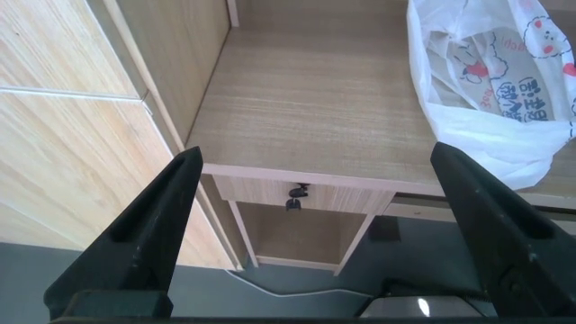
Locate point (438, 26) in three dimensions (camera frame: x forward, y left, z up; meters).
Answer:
(0.546, -0.278, 0.262)

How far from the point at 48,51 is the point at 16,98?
113 mm

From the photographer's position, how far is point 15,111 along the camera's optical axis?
36.6cm

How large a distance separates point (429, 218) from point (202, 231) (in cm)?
47.9

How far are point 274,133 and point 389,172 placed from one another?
0.17m

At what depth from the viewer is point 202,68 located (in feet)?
1.54

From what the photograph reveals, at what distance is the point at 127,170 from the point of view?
0.46 meters

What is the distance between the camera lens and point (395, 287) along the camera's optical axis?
1013 millimetres

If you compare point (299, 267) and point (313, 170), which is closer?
point (313, 170)

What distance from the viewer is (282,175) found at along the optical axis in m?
0.42

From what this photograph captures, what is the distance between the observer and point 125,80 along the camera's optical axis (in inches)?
11.95

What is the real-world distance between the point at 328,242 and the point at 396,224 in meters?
0.33

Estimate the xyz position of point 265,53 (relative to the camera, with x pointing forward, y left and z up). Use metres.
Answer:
(0.551, 0.043, 0.213)

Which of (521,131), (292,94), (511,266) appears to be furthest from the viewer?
(292,94)

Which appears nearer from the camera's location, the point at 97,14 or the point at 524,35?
the point at 97,14

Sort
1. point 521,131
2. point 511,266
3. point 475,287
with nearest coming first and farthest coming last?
point 511,266 → point 521,131 → point 475,287

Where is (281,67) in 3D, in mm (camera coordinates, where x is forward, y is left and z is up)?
(530, 13, 178)

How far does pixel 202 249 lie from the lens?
32.12 inches

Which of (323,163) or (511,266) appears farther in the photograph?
(323,163)

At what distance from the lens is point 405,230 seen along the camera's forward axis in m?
1.12

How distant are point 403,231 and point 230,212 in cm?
70.2

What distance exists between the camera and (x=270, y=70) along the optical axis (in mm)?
524

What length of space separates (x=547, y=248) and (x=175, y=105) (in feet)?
1.29
